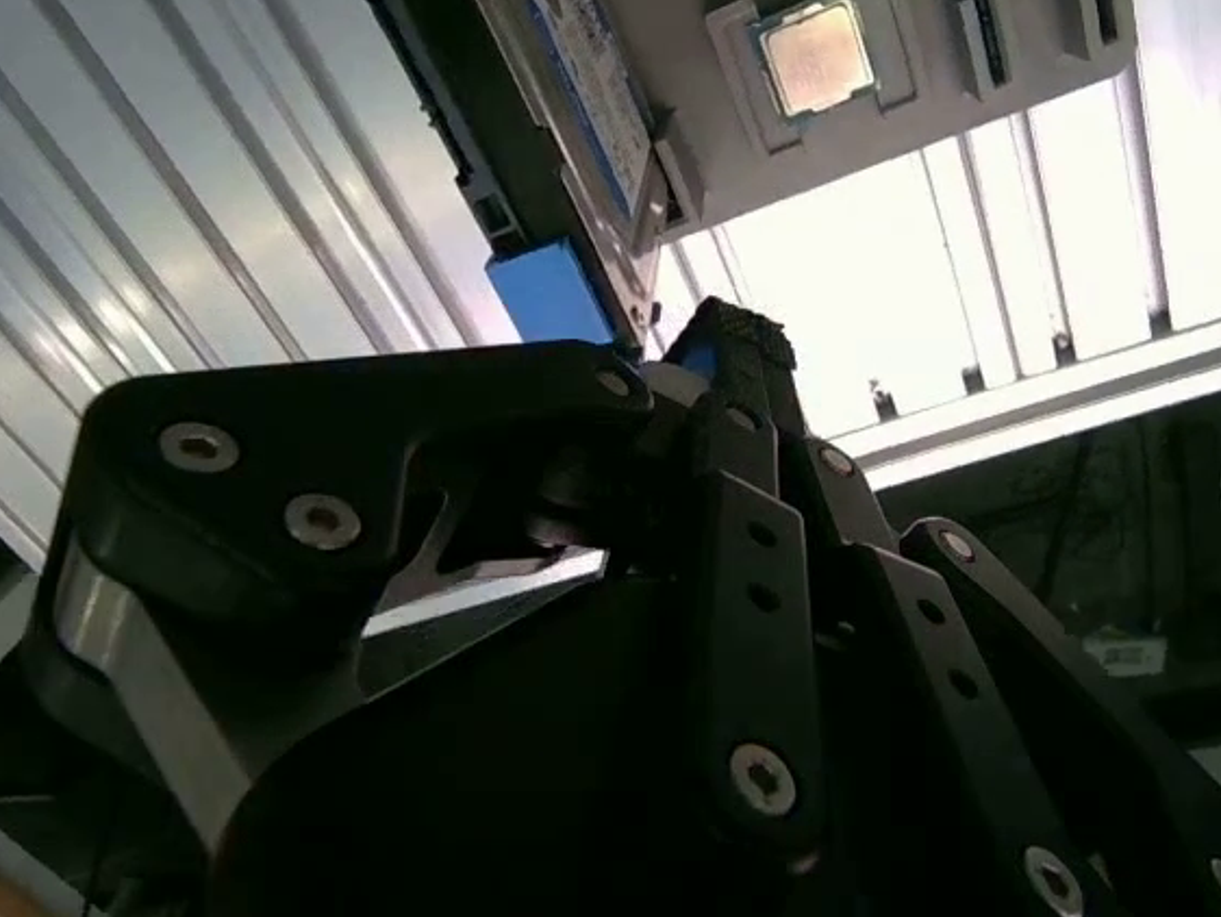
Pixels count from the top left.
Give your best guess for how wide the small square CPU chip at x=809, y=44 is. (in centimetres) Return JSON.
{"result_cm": 3.3}
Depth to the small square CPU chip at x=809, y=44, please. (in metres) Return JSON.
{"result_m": 0.294}
